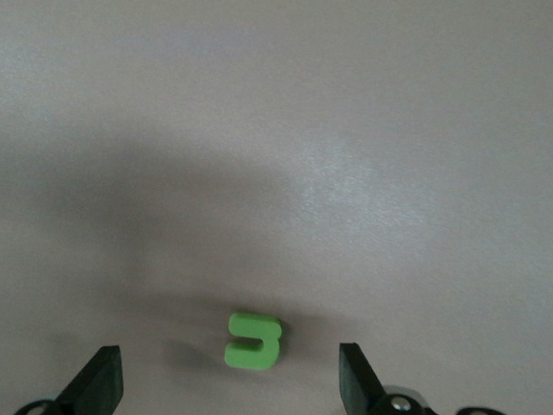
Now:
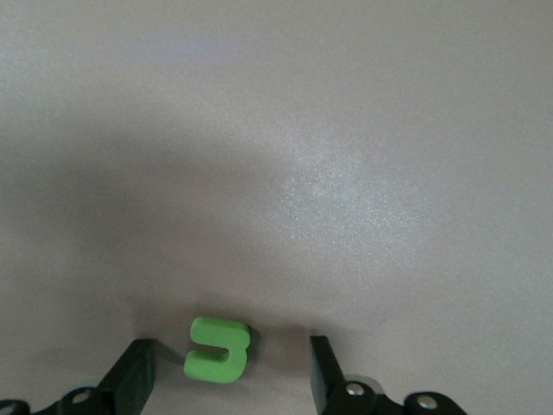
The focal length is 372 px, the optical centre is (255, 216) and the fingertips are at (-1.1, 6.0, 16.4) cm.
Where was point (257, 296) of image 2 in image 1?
[286, 292]
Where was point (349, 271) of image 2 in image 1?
[366, 267]
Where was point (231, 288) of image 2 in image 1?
[261, 285]
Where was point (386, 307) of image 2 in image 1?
[400, 297]
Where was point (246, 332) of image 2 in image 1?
[277, 324]
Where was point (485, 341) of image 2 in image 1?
[494, 324]
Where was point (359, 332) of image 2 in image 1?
[378, 321]
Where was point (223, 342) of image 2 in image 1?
[257, 333]
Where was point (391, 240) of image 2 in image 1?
[402, 237]
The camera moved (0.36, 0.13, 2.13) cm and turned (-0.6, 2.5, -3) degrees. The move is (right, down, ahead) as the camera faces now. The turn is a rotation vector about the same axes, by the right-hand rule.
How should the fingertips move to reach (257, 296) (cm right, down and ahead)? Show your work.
Same point in image 1: (286, 292)
Lens distortion: small
With the camera's turn undone = (286, 292) rotated by (0.6, -2.5, 3) degrees = (266, 289)
Shift in x = 266 - 257 = 9 px, too small to triangulate
Estimated depth: about 15.1 cm
Right of the camera = (x - centre x) * depth / focal length = (257 - 255) * 15.1 / 372 = 0.1 cm
Down from the camera = (y - centre y) * depth / focal length = (296 - 216) * 15.1 / 372 = 3.2 cm
From the fingertips = (right, down, depth) - fingertips = (0.1, 3.2, 15.1) - (-1.1, 6.0, 16.4) = (1.2, -2.8, -1.3) cm
Between the fingers? no
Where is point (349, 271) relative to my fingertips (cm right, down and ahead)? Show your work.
Same point in image 1: (366, 267)
Lens distortion: small
With the camera's turn undone = (366, 267) rotated by (0.6, -2.5, 3) degrees = (346, 268)
Shift in x = 346 - 349 = -3 px, too small to triangulate
Estimated depth: about 15.3 cm
Right of the camera = (x - centre x) * depth / focal length = (349 - 255) * 15.3 / 372 = 3.9 cm
Down from the camera = (y - centre y) * depth / focal length = (271 - 216) * 15.3 / 372 = 2.3 cm
From the fingertips = (right, down, depth) - fingertips = (3.9, 2.3, 15.3) - (-1.1, 6.0, 16.4) = (5.0, -3.7, -1.1) cm
Between the fingers? no
